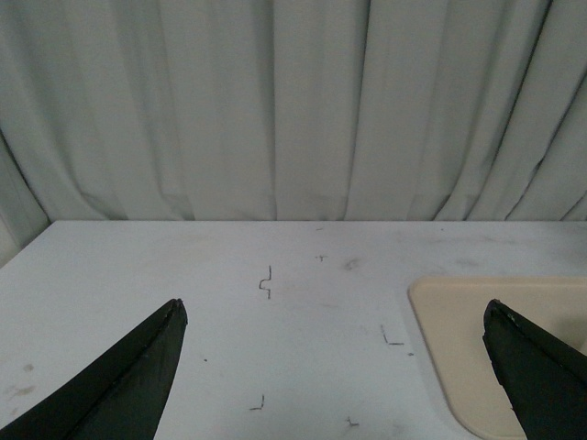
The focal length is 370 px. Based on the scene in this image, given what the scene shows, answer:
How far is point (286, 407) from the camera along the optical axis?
0.347 m

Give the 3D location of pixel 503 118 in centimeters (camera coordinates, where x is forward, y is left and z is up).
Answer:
(53.4, -31.0, 15.7)

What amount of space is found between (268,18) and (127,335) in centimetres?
46.9

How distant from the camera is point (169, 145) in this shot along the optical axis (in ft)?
1.803

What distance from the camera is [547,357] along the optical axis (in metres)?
0.077

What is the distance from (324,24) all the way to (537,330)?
0.454 meters

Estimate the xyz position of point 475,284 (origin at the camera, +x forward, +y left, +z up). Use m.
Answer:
(0.503, -0.252, -0.082)

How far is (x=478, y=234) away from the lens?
0.618 meters

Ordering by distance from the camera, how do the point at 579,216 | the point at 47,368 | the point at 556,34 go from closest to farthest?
the point at 47,368 < the point at 556,34 < the point at 579,216

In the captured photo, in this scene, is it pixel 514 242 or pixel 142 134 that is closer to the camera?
pixel 142 134

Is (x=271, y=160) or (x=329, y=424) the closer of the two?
(x=329, y=424)

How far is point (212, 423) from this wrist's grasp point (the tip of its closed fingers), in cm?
29.3

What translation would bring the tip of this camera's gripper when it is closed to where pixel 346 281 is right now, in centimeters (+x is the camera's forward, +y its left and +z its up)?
(40.7, -6.5, -5.7)

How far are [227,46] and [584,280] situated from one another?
0.579m

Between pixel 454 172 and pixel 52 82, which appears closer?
pixel 52 82

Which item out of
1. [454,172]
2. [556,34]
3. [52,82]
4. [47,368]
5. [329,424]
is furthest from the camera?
[454,172]

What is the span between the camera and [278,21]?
0.444m

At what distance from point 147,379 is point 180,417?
1.001 feet

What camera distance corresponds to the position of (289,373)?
0.381 metres

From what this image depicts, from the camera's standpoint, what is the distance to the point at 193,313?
45.7 cm

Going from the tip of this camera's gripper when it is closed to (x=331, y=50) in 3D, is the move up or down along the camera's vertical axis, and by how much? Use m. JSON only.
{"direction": "up", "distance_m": 0.245}

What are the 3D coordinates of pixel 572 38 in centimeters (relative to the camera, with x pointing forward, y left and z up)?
(46.3, -35.6, 23.9)

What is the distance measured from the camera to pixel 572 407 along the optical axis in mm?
72

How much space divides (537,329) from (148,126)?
54.3cm

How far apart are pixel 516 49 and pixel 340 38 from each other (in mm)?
235

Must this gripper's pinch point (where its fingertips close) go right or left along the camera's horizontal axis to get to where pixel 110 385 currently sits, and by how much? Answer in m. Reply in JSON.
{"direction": "left", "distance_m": 0.043}

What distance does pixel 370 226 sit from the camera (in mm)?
637
